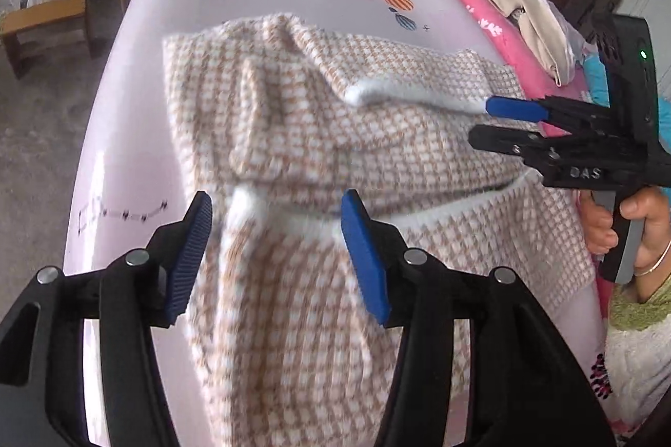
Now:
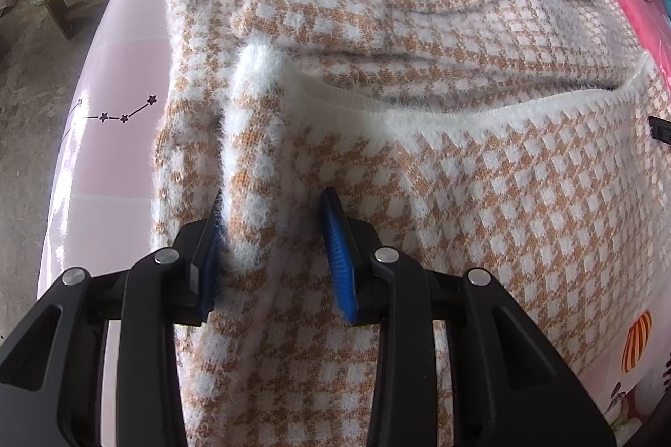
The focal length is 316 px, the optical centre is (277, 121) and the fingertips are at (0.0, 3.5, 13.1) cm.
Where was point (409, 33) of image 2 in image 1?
[348, 173]
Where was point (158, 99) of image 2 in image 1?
[169, 205]
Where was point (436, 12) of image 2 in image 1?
[367, 150]
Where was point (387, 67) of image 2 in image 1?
[331, 194]
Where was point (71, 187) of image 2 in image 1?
[92, 265]
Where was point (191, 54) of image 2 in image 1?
[203, 183]
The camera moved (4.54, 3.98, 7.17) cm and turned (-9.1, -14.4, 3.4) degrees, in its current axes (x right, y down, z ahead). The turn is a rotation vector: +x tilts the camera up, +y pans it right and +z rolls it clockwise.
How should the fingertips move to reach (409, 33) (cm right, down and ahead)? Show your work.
Same point in image 1: (348, 173)
Lens distortion: too large to triangulate
Depth by eye ≈ 13.6 cm
Right of the camera ≈ 6.2 cm
Down from the camera ≈ -4.2 cm
From the fingertips = (right, down, depth) - fingertips = (6.2, -4.2, 13.6) - (0.0, 3.5, 13.1) = (6.2, -7.7, 0.5) cm
Would closing now pinch that exact spot? no
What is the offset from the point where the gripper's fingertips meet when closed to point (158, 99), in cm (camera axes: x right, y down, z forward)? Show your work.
Same point in image 1: (169, 205)
Lens distortion: small
Corrected for the turn = (169, 205) rotated by (9.1, 14.4, -3.4) degrees = (257, 154)
Disparity in x = 257 - 158 = 99 px
Pixels from centre = 257 - 277 = -20 px
Depth = (focal length * move right - pixels from centre * move ahead) / disparity = (316 * 4.54 - (-20) * 7.17) / 99 = (1434.64 - (-143.4)) / 99 = 1578.04 / 99 = 15.9 cm
Right of the camera ≈ -6.3 cm
Down from the camera ≈ -1.2 cm
From the fingertips = (right, down, depth) - fingertips = (-6.3, -1.2, 15.9) - (0.0, 3.5, 13.1) = (-6.3, -4.7, 2.8) cm
Would closing now pinch that exact spot? no
